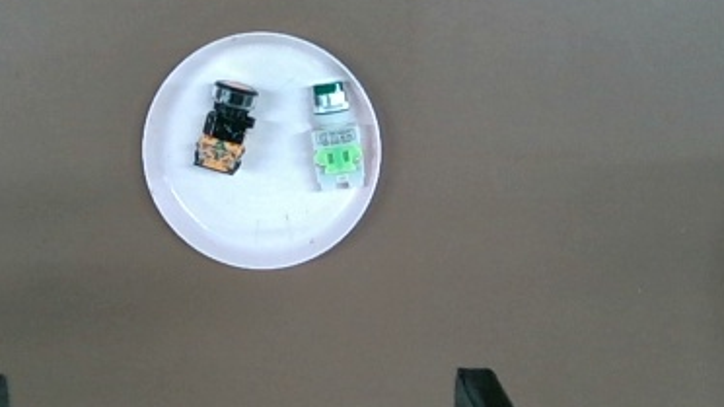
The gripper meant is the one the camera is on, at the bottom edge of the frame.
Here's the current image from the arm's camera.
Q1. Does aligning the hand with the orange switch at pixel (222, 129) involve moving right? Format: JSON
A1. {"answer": false}

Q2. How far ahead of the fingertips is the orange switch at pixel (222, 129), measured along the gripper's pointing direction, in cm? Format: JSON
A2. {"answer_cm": 41.1}

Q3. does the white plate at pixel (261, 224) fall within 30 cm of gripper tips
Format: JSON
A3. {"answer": false}

